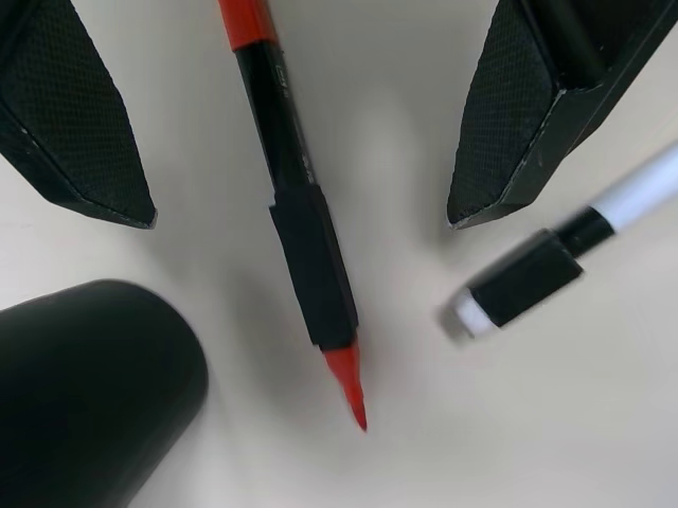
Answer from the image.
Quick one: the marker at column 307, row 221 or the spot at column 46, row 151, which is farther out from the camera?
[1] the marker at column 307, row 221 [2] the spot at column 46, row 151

1

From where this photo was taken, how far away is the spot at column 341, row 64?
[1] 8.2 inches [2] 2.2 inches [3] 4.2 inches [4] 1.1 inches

3

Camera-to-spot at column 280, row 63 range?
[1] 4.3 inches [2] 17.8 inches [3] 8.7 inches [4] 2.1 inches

1

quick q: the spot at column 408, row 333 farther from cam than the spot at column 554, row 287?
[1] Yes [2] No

1

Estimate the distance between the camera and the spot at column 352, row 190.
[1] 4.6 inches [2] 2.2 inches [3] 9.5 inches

1

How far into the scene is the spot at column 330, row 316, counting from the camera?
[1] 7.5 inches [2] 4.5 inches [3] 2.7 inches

2

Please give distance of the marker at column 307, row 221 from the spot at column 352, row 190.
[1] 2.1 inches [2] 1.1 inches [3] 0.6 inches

3

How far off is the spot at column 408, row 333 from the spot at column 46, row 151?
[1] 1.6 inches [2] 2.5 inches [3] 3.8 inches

3

